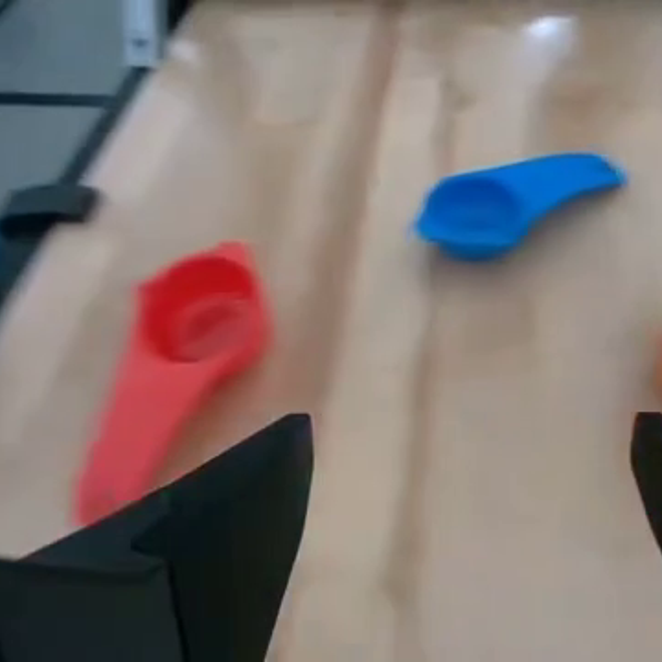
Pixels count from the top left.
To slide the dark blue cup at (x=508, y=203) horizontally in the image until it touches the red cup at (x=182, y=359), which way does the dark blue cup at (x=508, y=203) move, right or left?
left

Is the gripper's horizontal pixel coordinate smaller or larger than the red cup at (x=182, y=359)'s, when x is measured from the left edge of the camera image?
larger

